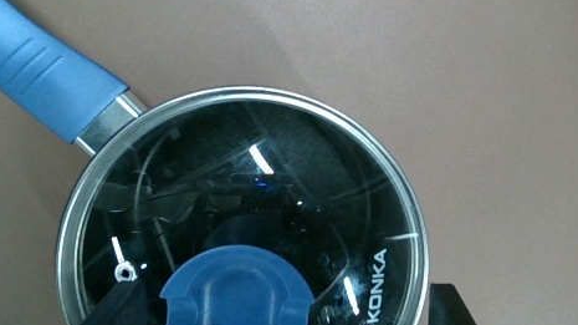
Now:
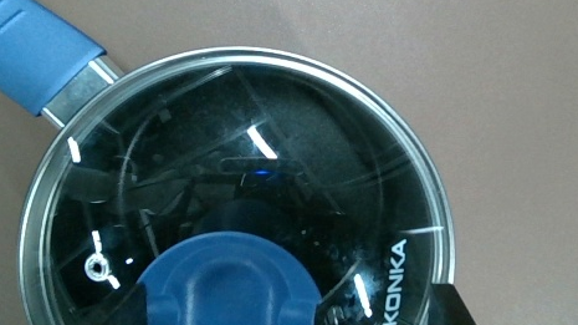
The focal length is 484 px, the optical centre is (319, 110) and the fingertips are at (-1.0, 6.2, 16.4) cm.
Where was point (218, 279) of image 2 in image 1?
[229, 283]
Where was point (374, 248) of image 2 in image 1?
[360, 256]
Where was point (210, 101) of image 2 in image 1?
[218, 124]
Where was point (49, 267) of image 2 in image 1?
[81, 273]
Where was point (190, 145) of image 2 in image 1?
[200, 161]
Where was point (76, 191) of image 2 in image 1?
[99, 203]
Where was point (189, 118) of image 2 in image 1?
[198, 138]
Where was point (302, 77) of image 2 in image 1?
[298, 110]
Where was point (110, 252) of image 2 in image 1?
[136, 260]
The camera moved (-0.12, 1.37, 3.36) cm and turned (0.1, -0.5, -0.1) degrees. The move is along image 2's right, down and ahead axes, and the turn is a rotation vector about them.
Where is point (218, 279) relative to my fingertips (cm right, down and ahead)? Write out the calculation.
In image 1: (229, 283)
Lens distortion: small
Without the rotation = (229, 283) rotated by (-0.1, 0.5, 0.1) degrees = (233, 284)
Disparity in x = 233 - 218 = 15 px
Pixels from centre = 233 - 319 = -86 px
Depth = (focal length * move right - pixels from centre * move ahead) / disparity = (484 * (-0.12) - (-86) * 3.36) / 15 = (-58.08 - (-288.96)) / 15 = 230.88 / 15 = 15.4 cm
Right of the camera = (x - centre x) * depth / focal length = (218 - 319) * 15.4 / 484 = -3.2 cm
Down from the camera = (y - centre y) * depth / focal length = (279 - 110) * 15.4 / 484 = 5.4 cm
Offset = (right, down, depth) - fingertips = (-3.2, 5.4, 15.4) - (-1.0, 6.2, 16.4) = (-2.2, -0.8, -1.0) cm
Between the fingers? maybe
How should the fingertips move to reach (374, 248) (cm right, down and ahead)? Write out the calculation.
In image 1: (360, 256)
Lens distortion: small
Without the rotation = (360, 256) rotated by (-0.1, 0.5, 0.1) degrees = (364, 257)
Disparity in x = 364 - 374 = -10 px
Pixels from centre = 364 - 319 = 45 px
Depth = (focal length * move right - pixels from centre * move ahead) / disparity = (484 * (-0.12) - 45 * 3.36) / (-10) = (-58.08 - 151.2) / (-10) = -209.28 / (-10) = 20.9 cm
Right of the camera = (x - centre x) * depth / focal length = (374 - 319) * 20.9 / 484 = 2.4 cm
Down from the camera = (y - centre y) * depth / focal length = (248 - 110) * 20.9 / 484 = 6.0 cm
Offset = (right, down, depth) - fingertips = (2.4, 6.0, 20.9) - (-1.0, 6.2, 16.4) = (3.4, -0.2, 4.5) cm
Between the fingers? no
